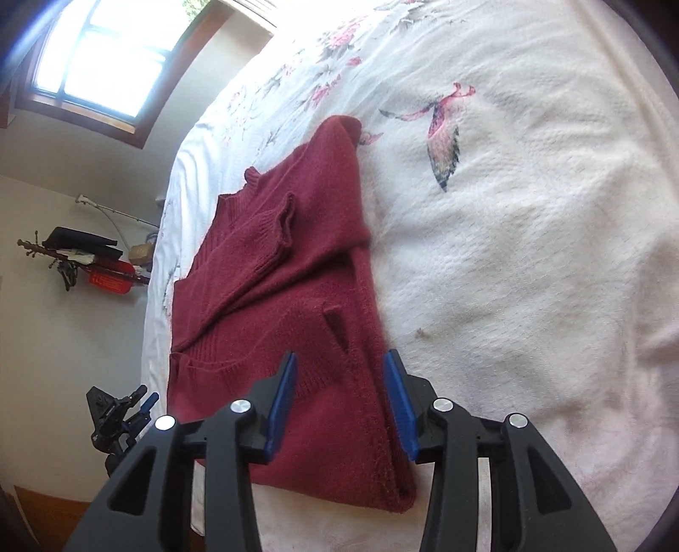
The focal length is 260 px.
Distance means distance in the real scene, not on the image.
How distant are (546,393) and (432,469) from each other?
80 millimetres

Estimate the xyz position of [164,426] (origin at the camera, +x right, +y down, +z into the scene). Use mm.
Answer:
(-56, 44, 61)

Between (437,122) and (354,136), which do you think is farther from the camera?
(354,136)

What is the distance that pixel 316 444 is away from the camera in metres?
0.17

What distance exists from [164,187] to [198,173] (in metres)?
1.79

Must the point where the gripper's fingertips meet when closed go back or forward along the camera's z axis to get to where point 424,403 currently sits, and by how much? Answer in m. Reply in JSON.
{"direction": "back", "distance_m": 0.048}

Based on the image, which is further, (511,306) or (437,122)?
(437,122)

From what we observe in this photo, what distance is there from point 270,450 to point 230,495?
24 mm

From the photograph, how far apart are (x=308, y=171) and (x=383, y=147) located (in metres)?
0.09

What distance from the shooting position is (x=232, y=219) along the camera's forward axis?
1.326 feet

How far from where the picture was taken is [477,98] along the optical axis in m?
0.15

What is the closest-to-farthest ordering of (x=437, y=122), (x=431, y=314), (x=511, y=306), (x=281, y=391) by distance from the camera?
(x=281, y=391) < (x=511, y=306) < (x=431, y=314) < (x=437, y=122)

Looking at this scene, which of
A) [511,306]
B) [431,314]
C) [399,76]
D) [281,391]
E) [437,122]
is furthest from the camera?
[399,76]

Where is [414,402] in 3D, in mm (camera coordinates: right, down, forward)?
(26, 39, 82)

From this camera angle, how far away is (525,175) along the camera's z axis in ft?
0.39

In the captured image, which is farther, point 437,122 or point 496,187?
point 437,122

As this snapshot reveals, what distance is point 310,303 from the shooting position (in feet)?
0.66

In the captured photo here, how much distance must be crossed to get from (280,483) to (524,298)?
0.24m

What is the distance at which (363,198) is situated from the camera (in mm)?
215

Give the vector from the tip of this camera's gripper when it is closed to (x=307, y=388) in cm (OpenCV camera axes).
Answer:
(-2.7, 4.2, 6.5)

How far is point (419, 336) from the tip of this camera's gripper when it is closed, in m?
0.05

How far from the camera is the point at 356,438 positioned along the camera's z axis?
0.493 ft

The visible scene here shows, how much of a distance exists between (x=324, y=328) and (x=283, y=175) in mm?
232

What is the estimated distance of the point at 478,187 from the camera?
0.463 ft

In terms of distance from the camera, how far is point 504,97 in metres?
0.13

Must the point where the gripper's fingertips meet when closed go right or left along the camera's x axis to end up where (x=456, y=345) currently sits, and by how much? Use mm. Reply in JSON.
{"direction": "right", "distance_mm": 64}

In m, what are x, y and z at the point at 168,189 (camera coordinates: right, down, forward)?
(-0.850, -0.494, 1.021)
